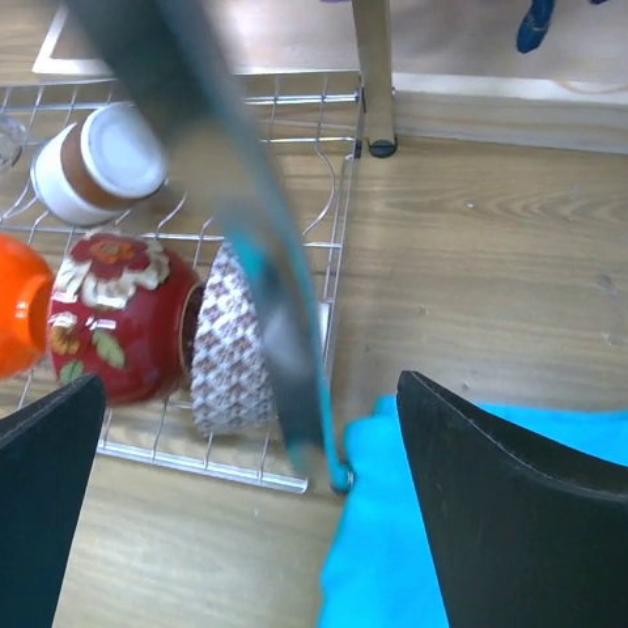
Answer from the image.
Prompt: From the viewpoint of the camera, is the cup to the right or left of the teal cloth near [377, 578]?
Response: Left.

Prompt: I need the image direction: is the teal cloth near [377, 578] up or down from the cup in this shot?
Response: Down.

